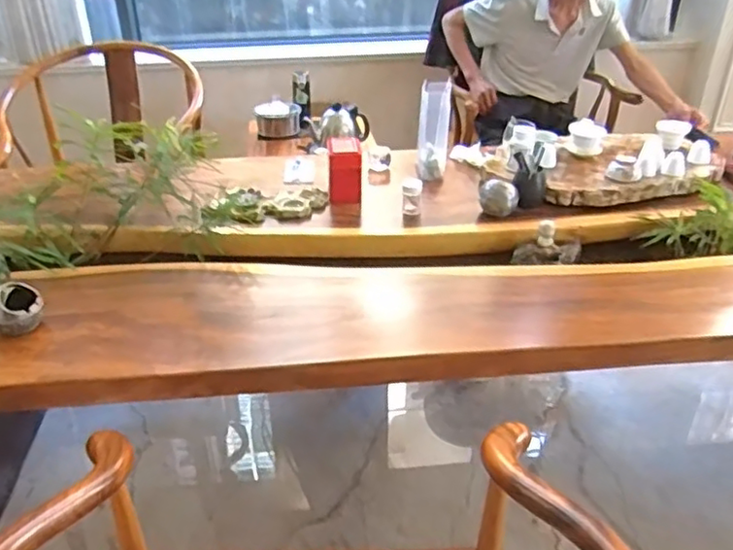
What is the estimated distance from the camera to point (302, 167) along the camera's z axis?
1699mm

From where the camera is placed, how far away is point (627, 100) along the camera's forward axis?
2211 mm

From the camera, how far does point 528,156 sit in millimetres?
1478

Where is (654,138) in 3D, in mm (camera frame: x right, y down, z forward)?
(721, -342, 1607)

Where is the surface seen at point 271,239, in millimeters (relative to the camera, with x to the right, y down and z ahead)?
(-220, -82, 1441)

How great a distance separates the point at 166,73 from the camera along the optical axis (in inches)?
90.65

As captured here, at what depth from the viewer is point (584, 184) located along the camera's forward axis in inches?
61.43

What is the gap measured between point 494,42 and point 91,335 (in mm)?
1710

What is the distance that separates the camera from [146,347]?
106.4 centimetres

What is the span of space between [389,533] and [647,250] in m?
0.887

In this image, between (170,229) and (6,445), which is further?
(6,445)

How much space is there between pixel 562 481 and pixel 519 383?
34.7 centimetres

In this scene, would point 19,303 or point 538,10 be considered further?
point 538,10

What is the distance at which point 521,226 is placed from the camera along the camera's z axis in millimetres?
1407

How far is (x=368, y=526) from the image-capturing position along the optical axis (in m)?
1.548

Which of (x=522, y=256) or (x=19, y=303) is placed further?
(x=522, y=256)

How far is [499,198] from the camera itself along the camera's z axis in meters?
1.467

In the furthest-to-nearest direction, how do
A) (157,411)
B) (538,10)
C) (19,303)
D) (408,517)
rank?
(538,10) > (157,411) > (408,517) > (19,303)

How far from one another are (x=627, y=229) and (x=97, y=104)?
1954mm

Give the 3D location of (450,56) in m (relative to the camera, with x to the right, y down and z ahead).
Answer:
(0.309, -0.801, 2.321)

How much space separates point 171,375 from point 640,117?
185.1cm

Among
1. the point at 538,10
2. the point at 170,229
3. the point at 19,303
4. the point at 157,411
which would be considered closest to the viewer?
the point at 19,303

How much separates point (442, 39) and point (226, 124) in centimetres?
97.9
